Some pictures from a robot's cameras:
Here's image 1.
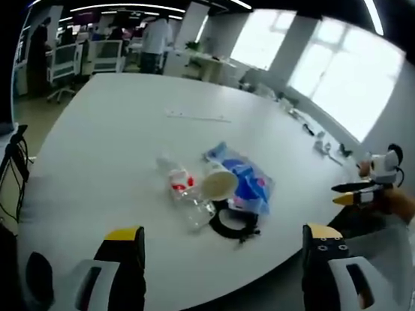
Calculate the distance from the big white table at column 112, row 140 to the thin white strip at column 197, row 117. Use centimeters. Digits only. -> 35.6
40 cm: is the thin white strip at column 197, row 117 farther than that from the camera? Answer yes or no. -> yes
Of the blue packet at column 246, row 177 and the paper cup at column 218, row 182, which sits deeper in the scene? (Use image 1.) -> blue packet
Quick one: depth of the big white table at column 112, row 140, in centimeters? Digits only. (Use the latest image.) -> 39.4
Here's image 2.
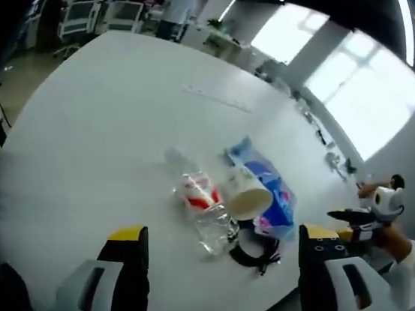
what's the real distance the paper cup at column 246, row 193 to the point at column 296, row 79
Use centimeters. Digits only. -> 275.7
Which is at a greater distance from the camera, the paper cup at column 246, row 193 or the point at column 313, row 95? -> point at column 313, row 95
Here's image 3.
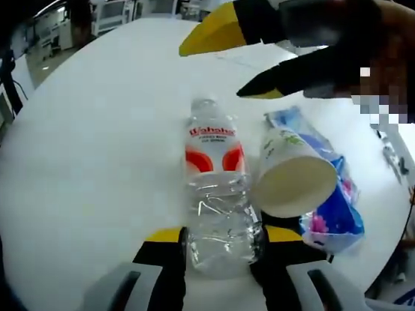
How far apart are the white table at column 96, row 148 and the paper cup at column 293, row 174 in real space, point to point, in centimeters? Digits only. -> 19.7
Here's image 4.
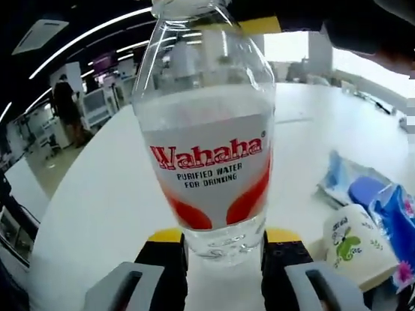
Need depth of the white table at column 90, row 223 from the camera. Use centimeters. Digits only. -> 18.0
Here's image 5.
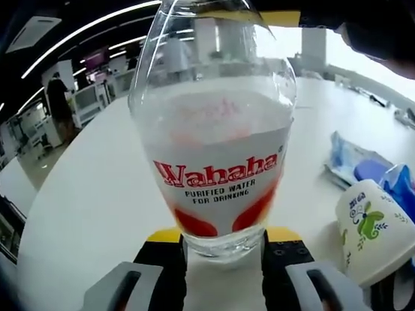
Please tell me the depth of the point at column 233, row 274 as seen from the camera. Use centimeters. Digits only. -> 9.6
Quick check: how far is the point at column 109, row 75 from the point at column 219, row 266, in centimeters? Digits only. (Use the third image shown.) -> 33.5
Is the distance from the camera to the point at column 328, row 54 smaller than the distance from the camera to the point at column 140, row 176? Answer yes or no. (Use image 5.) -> no
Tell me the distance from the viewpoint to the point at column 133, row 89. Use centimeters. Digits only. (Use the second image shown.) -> 35.3
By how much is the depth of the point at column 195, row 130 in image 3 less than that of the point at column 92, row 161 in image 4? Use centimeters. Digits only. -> 21.1
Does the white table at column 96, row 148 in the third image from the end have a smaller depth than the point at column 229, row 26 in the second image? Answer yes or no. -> yes
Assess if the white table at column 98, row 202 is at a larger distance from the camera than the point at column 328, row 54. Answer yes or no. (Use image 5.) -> no
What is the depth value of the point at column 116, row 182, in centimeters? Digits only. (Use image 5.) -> 19.9
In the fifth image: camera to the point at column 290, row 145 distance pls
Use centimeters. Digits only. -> 22.4
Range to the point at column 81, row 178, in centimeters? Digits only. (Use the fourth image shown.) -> 28.0
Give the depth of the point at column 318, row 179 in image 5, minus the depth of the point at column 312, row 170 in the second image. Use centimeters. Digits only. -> -40.0
